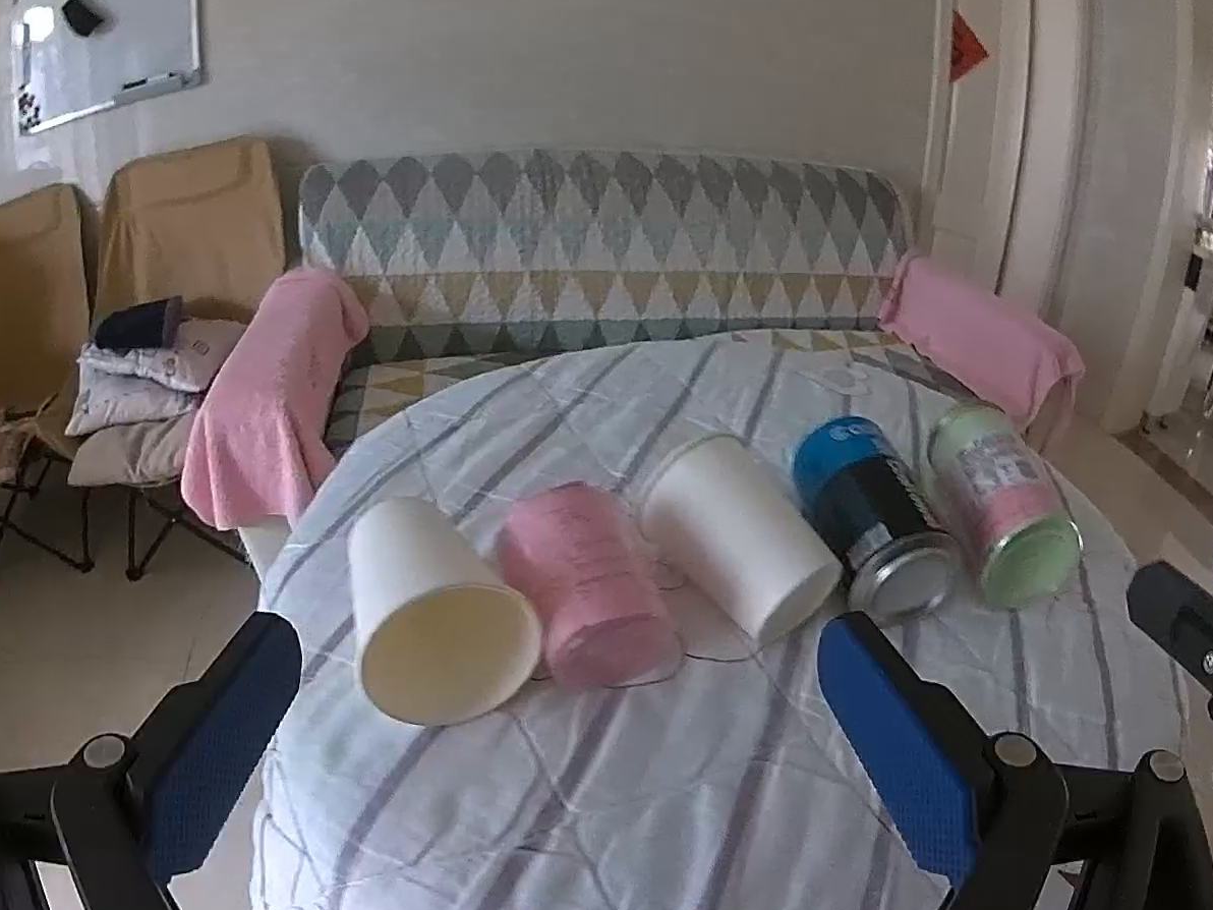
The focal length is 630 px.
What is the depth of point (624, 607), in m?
0.23
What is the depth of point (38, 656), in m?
0.97
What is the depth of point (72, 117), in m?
1.08
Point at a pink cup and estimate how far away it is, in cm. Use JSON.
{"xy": [571, 549], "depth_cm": 24.4}
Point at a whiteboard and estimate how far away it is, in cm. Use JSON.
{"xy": [141, 53], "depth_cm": 105.2}
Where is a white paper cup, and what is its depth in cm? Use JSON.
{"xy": [718, 517], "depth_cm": 26.9}
